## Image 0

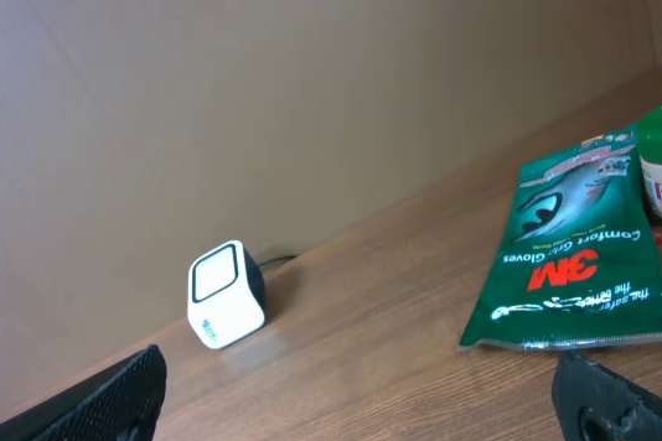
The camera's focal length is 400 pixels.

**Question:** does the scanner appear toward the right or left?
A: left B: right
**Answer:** A

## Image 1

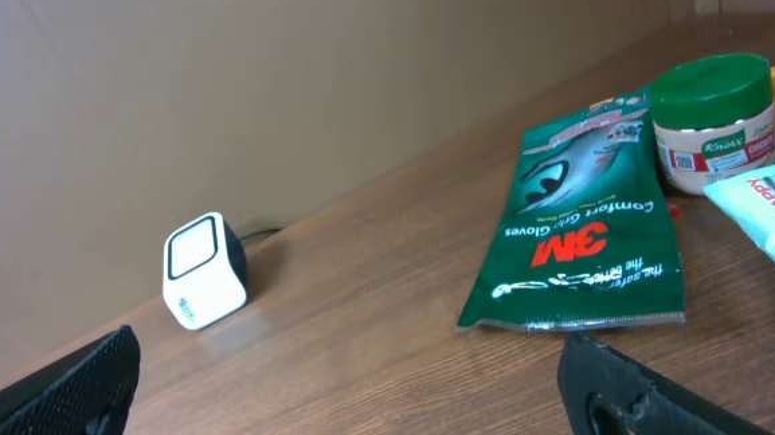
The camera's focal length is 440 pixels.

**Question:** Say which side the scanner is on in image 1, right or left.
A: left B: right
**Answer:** A

